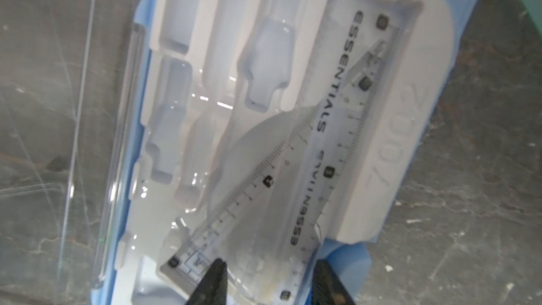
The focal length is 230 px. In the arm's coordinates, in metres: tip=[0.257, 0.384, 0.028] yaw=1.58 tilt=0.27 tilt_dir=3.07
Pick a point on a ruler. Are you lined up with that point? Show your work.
Ruler: pixel (268, 304)
Going straight down, the gripper lands at: (274, 264)
Gap right in the picture ≈ -0.002 m
Gap up in the picture ≈ -0.020 m
Picture right, in the arm's axes = (cos(yaw), sin(yaw)) = (cos(1.58), sin(1.58)) = (-0.009, 1.000)
Picture up, in the arm's axes = (-sin(yaw), cos(yaw)) = (-1.000, -0.009)
Move = gap right · picture right + gap up · picture up = -0.002 · (-0.009, 1.000) + (-0.020) · (-1.000, -0.009) = (0.020, -0.002) m
Target = tip + move = (0.257, 0.384) + (0.020, -0.002) = (0.277, 0.382) m
Length of the move = √(0.020² + (-0.002)²) = 0.02010 m
Lined up (within 0.02 m)? 0.02010 ≥ 0.02, so no
